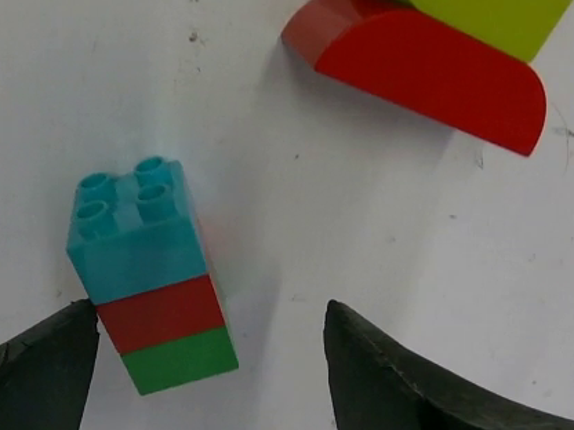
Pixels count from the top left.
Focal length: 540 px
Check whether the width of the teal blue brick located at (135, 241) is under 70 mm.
yes
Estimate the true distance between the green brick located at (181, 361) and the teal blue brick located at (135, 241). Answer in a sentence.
My estimate is 44 mm.
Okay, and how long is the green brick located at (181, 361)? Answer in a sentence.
I'd say 30 mm.
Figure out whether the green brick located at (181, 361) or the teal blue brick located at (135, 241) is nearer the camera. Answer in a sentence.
The teal blue brick is nearer.
